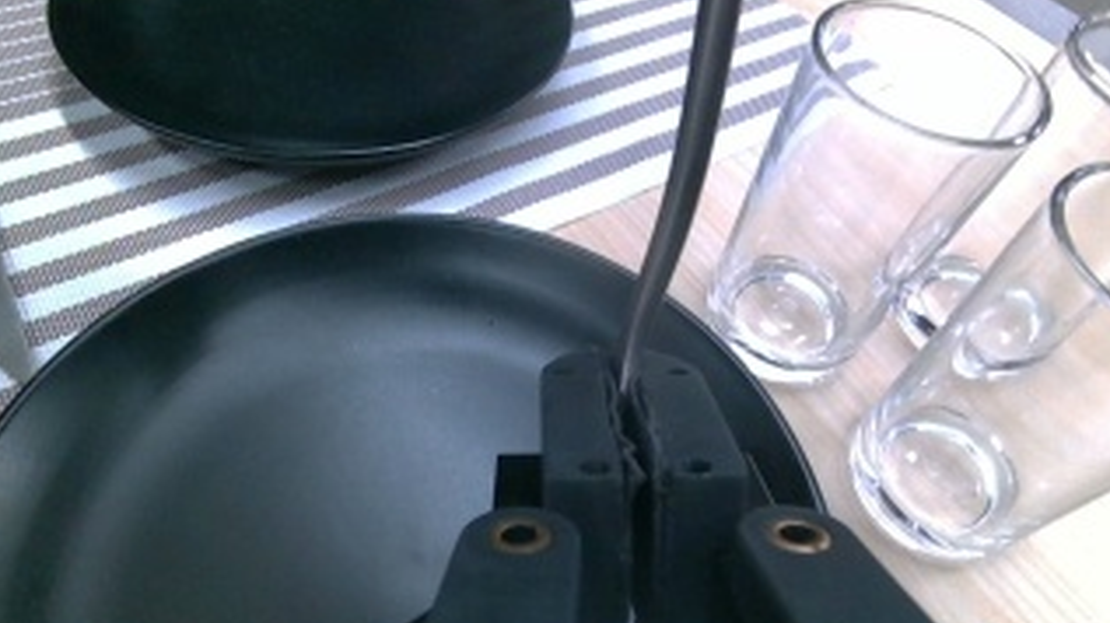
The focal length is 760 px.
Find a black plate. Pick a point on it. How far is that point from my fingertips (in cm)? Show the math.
Where the fingertips would meet: at (608, 410), depth ≈ 11.2 cm
Black plate: at (285, 54), depth ≈ 32.4 cm
Forward = object depth − fingertip depth = 32.4 − 11.2 = 21.2 cm
Right of the fingertips ≈ -12.1 cm
Down from the fingertips ≈ -14.0 cm
Straight-line distance = √(forward² + right² + down²) = √(21.2² + (-12.1)² + (-14.0)²) = 28.1 cm
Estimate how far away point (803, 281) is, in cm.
22.5
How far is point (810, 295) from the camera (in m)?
0.227
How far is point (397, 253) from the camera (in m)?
0.238
